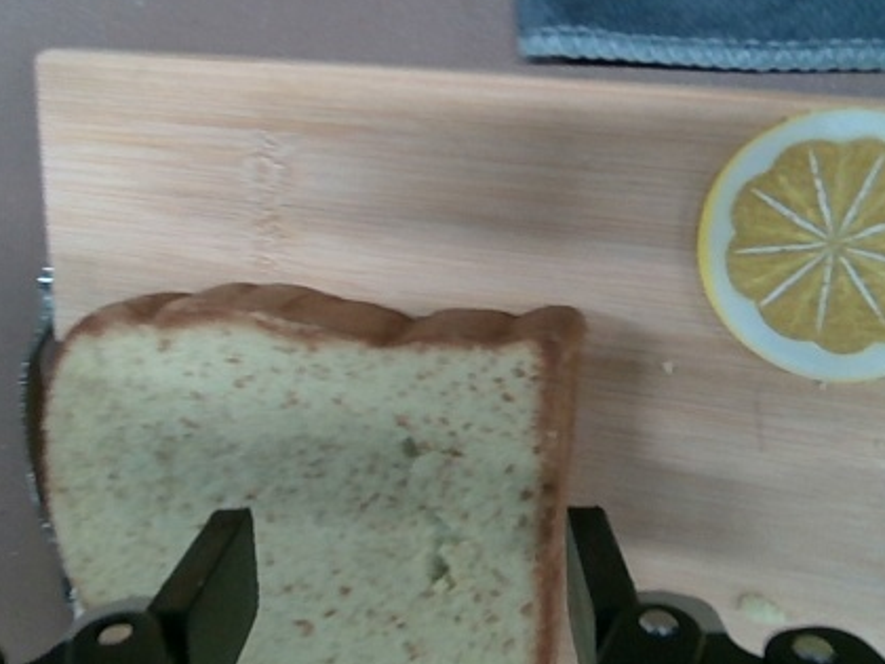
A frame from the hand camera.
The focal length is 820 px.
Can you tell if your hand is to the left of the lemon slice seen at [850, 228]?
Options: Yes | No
Yes

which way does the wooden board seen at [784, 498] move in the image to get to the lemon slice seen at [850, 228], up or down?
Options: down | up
up

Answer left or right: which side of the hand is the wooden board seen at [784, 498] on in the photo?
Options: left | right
right

